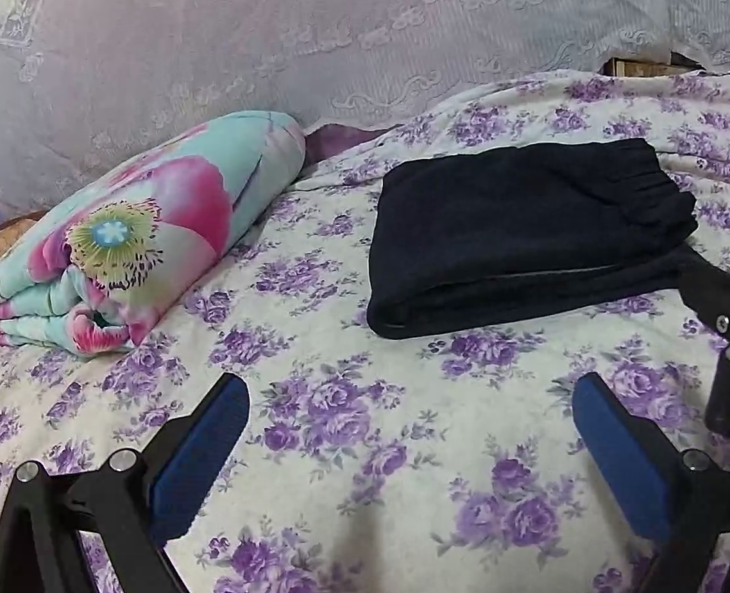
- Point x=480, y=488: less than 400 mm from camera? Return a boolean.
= True
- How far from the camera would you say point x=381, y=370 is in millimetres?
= 228
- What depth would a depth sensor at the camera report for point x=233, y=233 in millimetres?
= 409
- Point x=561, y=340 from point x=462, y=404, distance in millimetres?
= 71
